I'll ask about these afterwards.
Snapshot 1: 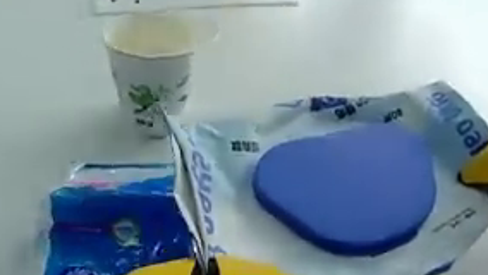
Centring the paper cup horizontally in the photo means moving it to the right.
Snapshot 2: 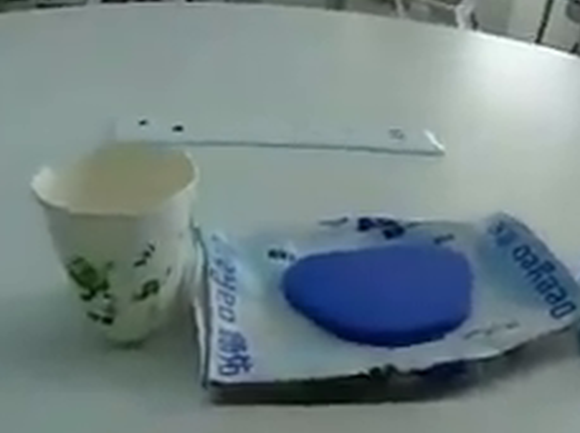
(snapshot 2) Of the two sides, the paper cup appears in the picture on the left.
